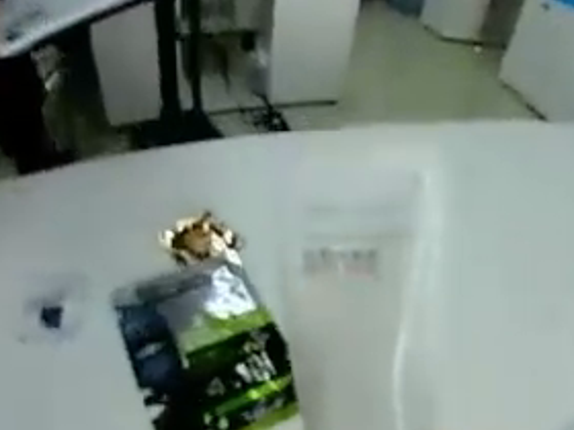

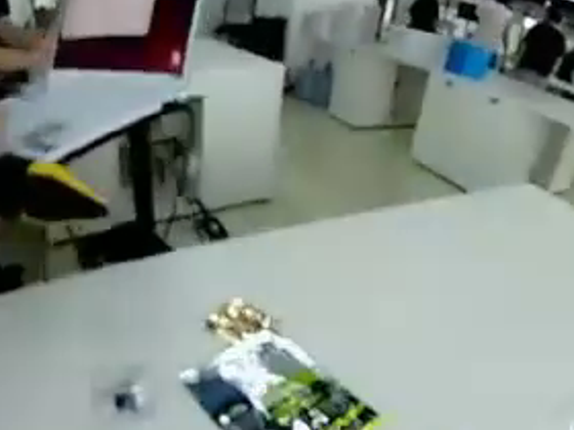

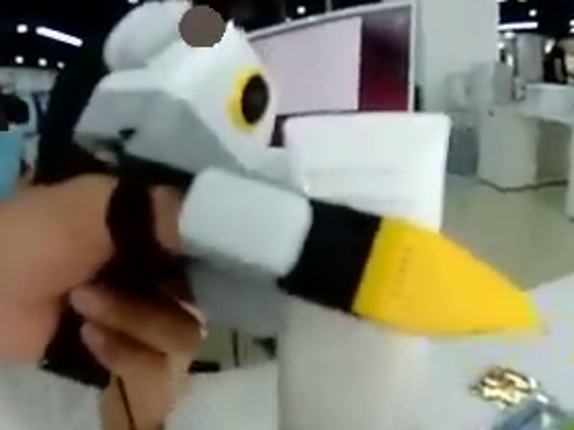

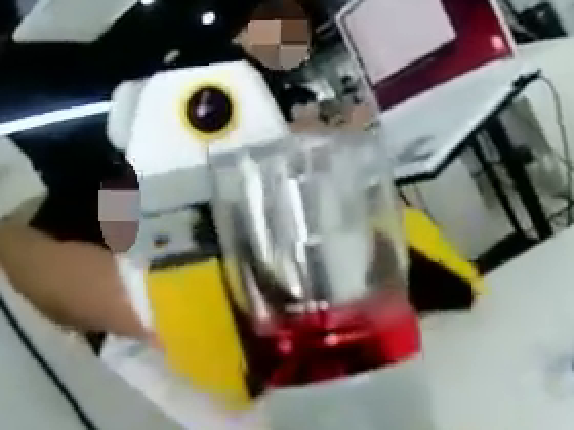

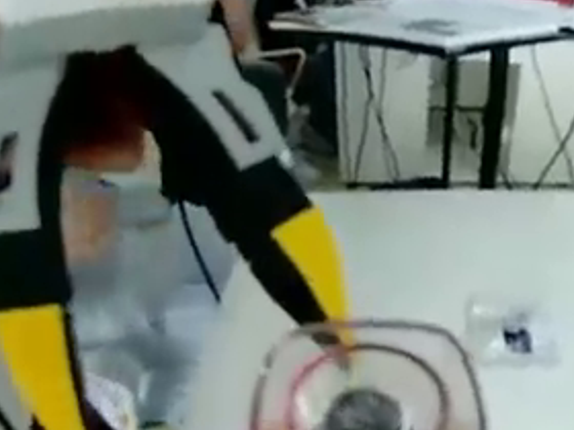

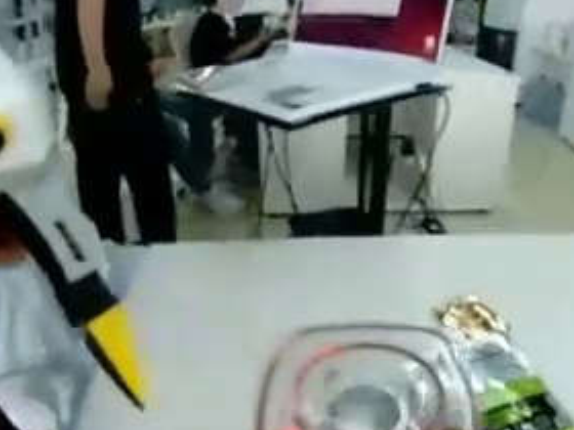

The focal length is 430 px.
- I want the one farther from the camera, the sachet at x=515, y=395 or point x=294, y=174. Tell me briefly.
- Looks like point x=294, y=174.
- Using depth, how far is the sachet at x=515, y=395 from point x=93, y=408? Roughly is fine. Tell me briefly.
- Estimated: 369 mm.
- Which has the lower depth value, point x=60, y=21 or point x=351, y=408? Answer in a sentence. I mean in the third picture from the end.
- Point x=351, y=408 is nearer.
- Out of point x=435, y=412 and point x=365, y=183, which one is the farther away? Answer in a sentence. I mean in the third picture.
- Point x=435, y=412 is further away.
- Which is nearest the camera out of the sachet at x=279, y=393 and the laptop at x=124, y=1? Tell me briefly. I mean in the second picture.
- The sachet.
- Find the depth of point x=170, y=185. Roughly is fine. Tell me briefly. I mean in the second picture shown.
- 2354 mm.
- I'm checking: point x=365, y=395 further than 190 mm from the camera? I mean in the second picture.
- Yes
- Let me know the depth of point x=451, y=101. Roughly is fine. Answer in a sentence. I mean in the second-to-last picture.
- It's 1491 mm away.
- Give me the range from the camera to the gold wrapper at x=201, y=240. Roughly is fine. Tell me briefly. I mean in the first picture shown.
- About 397 mm.
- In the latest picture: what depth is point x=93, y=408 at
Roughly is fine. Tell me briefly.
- Close to 325 mm.
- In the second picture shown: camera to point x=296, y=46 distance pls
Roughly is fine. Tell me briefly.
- 4463 mm or so.
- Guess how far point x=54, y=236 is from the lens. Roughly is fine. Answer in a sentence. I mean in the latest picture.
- Its depth is about 197 mm.
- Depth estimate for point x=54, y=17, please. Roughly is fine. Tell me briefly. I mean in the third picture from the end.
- 2345 mm.
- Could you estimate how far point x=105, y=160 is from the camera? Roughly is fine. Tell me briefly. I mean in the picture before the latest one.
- 175 mm, roughly.
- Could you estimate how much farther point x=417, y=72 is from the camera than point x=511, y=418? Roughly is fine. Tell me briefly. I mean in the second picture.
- 3505 mm behind.
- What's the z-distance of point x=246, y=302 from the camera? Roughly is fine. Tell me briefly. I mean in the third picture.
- About 124 mm.
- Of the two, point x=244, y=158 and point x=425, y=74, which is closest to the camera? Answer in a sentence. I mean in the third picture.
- Point x=244, y=158 is closest.
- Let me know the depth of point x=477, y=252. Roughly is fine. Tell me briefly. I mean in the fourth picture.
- 1909 mm from the camera.
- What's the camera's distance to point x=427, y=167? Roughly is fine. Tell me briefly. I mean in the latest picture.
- Depth: 2046 mm.
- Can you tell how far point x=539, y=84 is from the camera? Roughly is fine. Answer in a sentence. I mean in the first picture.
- I'd estimate 2413 mm.
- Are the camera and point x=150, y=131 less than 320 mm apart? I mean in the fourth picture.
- Yes
